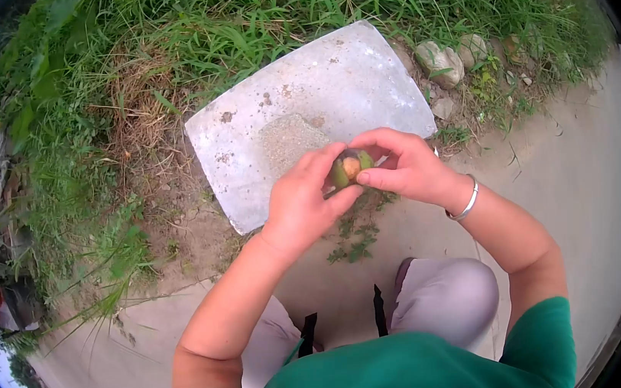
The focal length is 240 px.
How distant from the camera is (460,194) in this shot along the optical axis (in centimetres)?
21.5

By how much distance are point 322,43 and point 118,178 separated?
31.56 inches

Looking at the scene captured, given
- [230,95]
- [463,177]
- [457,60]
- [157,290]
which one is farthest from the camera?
[157,290]

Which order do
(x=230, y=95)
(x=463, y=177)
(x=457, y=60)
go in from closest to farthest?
(x=463, y=177) < (x=230, y=95) < (x=457, y=60)

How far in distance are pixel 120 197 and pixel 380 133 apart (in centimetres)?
80.1

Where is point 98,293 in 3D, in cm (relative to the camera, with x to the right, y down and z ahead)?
(-109.2, 53.5, 75.7)

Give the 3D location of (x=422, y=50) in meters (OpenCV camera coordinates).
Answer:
(0.294, -0.365, 0.472)

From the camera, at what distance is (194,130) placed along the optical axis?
0.409 meters

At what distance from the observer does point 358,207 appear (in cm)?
58.0

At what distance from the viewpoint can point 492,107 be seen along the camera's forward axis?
0.546m

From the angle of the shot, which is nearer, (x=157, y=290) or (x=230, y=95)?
(x=230, y=95)

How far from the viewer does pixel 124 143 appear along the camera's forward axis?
2.022 feet

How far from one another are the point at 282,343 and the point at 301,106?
431 millimetres

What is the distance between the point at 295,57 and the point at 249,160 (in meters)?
0.208

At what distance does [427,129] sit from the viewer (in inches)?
14.38

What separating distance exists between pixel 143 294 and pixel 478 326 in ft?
3.383

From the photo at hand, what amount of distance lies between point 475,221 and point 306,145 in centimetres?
25.1

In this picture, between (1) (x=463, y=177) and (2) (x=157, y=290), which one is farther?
(2) (x=157, y=290)

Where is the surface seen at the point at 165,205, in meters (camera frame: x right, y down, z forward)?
(-0.462, 0.040, 0.650)

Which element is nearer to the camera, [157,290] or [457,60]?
[457,60]

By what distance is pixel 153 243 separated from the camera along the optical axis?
0.653 metres

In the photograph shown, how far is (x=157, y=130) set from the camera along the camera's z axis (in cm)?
59.8

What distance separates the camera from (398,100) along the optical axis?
14.38 inches
